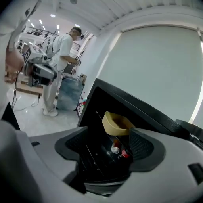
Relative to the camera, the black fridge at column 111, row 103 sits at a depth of 12.4 inches.
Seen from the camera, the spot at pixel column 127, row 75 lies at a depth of 31.7 inches.
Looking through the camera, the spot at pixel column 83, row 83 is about 55.0 inches away.
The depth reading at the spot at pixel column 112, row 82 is 40.8 inches.
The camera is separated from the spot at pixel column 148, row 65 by 21.9 inches.
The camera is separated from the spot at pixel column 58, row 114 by 48.5 inches.
